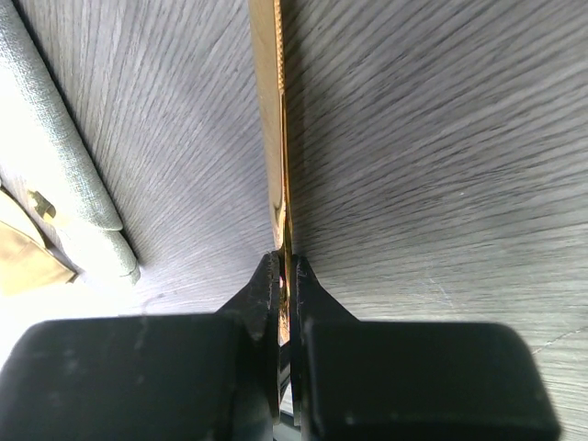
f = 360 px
How far is the spot at pixel x=21, y=84 from me, looking through this camera?
16.2 cm
i need the depth for the spot at pixel x=379, y=222
10.8 cm
So which is further, the spot at pixel x=326, y=252 or the spot at pixel x=149, y=311?
the spot at pixel x=149, y=311
